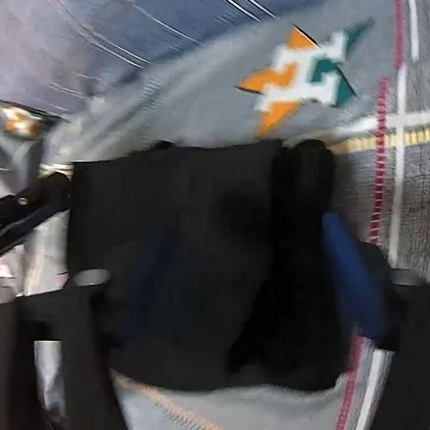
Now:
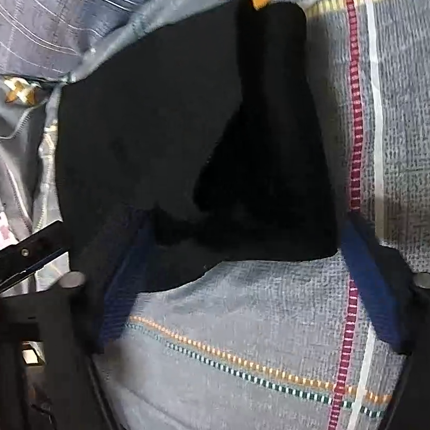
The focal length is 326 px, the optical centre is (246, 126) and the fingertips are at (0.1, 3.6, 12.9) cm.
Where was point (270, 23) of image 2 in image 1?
[301, 171]
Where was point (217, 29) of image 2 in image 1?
[249, 172]
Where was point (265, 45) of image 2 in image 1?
[296, 199]
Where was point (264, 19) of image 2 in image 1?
[296, 167]
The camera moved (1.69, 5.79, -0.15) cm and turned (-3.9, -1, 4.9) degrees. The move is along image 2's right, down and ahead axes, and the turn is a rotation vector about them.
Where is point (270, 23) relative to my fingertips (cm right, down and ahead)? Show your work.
Same point in image 1: (301, 171)
Lens distortion: small
Without the rotation = (301, 171) rotated by (3.9, 1, -4.9) degrees = (309, 144)
Shift in y = 144 - 23 = 121 px
Pixels from centre = 144 - 126 = 18 px
Depth = (focal length × move down - pixels from centre × move ahead) / shift = (326 × 5.79 - 18 × (-0.15)) / 121 = (1887.54 - (-2.7)) / 121 = 1890.24 / 121 = 15.6 cm
Right of the camera ≈ 1.2 cm
Down from the camera ≈ -5.1 cm
From the fingertips = (right, down, depth) - fingertips = (1.2, -5.1, 15.6) - (0.1, 3.6, 12.9) = (1.1, -8.7, 2.7) cm
Would closing now pinch that exact spot? no
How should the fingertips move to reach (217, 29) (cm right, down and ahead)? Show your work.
Same point in image 1: (249, 172)
Lens distortion: small
Without the rotation = (249, 172) rotated by (3.9, 1, -4.9) degrees = (258, 149)
Shift in y = 149 - 29 = 120 px
Pixels from centre = 149 - 126 = 23 px
Depth = (focal length × move down - pixels from centre × move ahead) / shift = (326 × 5.79 - 23 × (-0.15)) / 120 = (1887.54 - (-3.45)) / 120 = 1890.99 / 120 = 15.8 cm
Right of the camera ≈ -1.4 cm
Down from the camera ≈ -4.9 cm
From the fingertips = (right, down, depth) - fingertips = (-1.4, -4.9, 15.8) - (0.1, 3.6, 12.9) = (-1.5, -8.5, 2.9) cm
Would closing now pinch that exact spot? no
